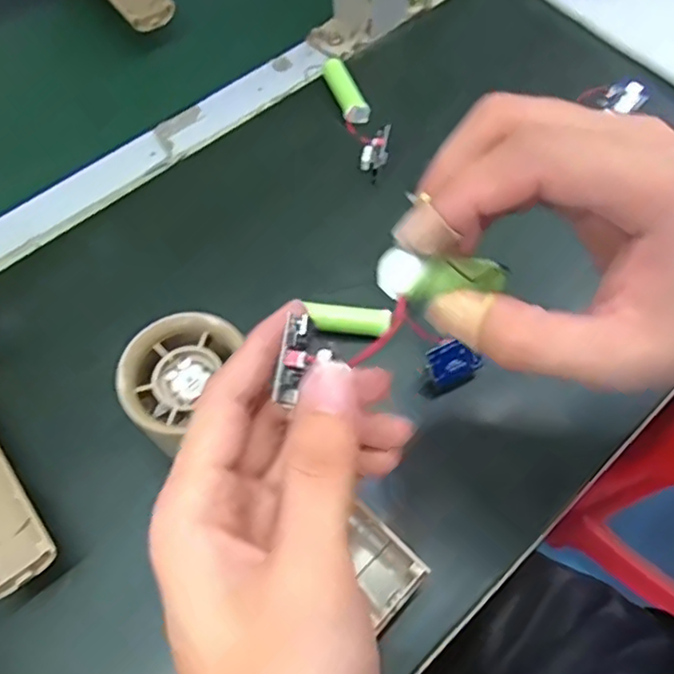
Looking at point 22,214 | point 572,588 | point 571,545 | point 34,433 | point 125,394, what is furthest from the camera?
point 571,545

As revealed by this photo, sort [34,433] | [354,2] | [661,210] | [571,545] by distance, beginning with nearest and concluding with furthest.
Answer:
[661,210], [34,433], [354,2], [571,545]

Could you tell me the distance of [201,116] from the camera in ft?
1.380

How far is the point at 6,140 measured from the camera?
529mm

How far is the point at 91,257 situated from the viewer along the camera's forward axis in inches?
14.87

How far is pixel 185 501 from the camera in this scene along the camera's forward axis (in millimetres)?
169

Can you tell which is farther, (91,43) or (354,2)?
(91,43)

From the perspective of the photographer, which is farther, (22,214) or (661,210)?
(22,214)

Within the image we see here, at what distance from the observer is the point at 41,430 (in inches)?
13.14

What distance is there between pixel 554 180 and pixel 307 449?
0.095 m

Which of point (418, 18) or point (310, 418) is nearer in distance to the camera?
point (310, 418)

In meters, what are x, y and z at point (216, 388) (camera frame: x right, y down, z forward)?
(-0.037, 0.016, 0.190)

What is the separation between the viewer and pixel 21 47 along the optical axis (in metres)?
0.503

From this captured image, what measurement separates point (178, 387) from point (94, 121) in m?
0.373

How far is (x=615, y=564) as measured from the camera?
0.896m

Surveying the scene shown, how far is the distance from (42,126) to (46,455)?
338 millimetres

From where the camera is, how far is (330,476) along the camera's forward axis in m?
0.161

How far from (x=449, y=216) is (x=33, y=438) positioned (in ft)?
0.870

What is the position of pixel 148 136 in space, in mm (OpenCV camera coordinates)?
(-124, -132, 409)

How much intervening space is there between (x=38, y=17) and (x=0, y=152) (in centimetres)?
11.5

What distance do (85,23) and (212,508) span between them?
484 mm

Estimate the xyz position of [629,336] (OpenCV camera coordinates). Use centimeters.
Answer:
(8.4, 0.0, 17.9)

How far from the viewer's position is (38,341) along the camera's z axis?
348mm
